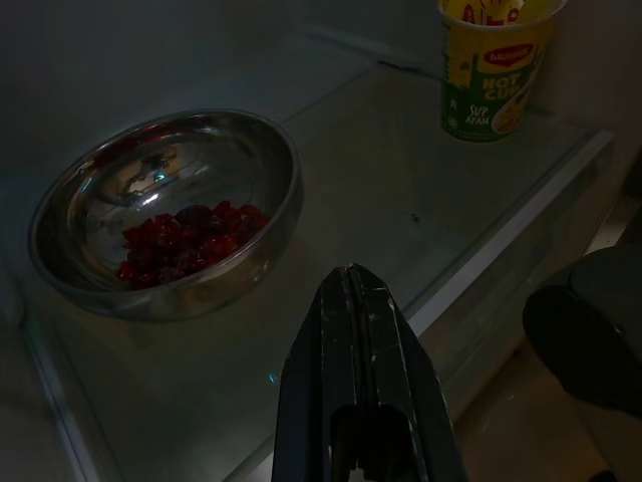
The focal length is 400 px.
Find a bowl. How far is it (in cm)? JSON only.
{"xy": [177, 161], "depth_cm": 30.5}
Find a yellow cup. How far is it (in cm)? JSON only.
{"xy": [492, 60], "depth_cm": 28.6}
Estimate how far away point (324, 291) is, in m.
0.09
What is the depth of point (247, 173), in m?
0.30
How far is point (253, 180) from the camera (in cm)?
30.0
